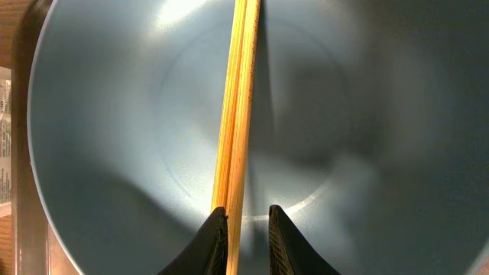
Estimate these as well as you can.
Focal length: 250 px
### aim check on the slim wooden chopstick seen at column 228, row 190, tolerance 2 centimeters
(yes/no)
yes

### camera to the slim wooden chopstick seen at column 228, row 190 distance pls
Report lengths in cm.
10.6 centimeters

